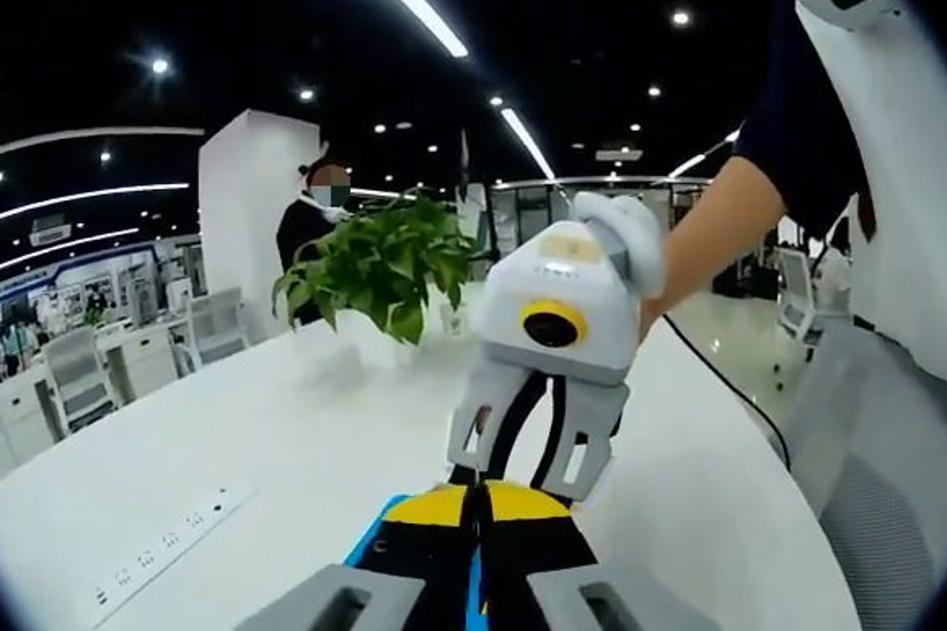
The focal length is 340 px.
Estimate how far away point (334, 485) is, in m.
0.32
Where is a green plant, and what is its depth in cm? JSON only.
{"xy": [374, 269], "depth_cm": 55.8}
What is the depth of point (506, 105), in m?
3.59
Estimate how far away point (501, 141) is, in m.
4.74
